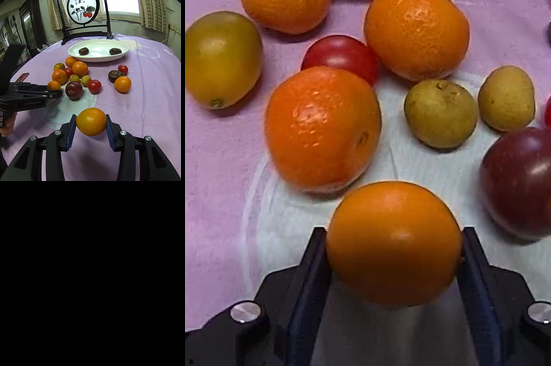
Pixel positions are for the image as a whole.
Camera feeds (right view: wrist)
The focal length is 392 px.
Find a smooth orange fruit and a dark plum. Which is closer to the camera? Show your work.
Smooth orange fruit: pixel (394, 243), depth ≈ 9.6 cm
Dark plum: pixel (530, 183), depth ≈ 11.8 cm
Comparison: 9.6 < 11.8
Answer: smooth orange fruit
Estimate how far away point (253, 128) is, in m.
0.154
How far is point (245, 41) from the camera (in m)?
0.143
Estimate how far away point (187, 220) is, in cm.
12.9
